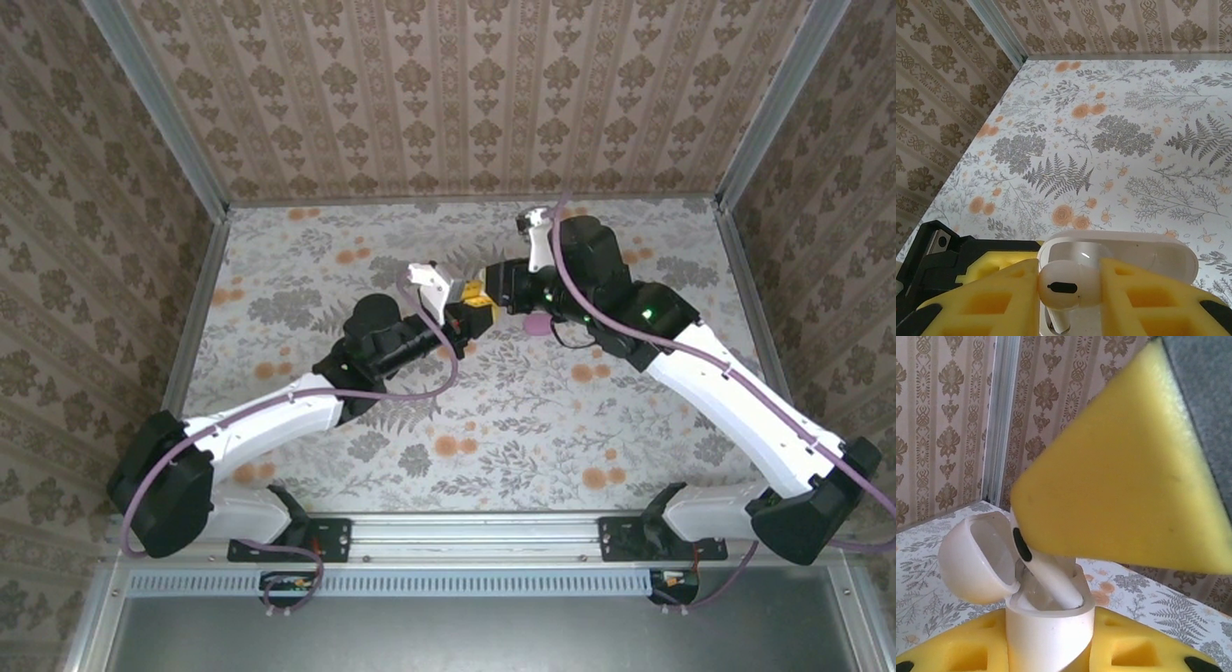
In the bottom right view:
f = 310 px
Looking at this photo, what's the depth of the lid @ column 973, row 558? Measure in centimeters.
6.2
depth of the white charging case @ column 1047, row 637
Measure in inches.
2.6
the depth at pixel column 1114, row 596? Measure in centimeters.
56.7
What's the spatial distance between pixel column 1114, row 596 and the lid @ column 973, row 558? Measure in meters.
0.541
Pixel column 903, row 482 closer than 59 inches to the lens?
yes
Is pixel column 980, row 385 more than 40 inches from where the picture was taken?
no
